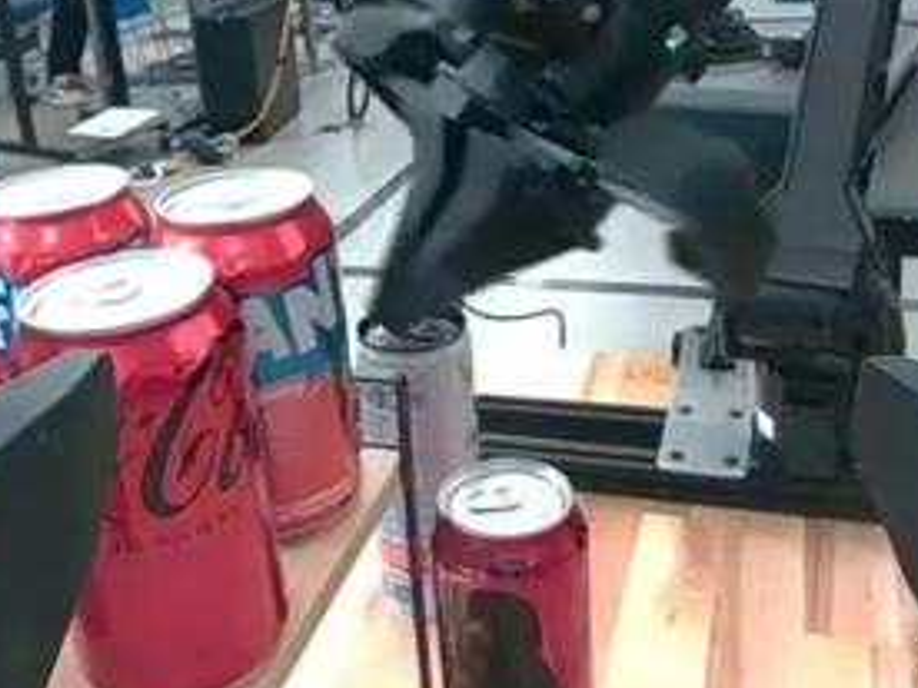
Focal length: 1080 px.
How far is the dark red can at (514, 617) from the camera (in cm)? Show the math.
Real size ≈ 6.0 cm
Edge pixels: (440, 621), (589, 614)
Size in pixels = √((589 − 440)² + (621 − 614)²) = 149 px
Depth = focal length × real size / size in pixels = 1080 × 6.0 / 149 = 43.5 cm
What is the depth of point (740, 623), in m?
0.528
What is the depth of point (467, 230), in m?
0.363
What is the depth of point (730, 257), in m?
0.321
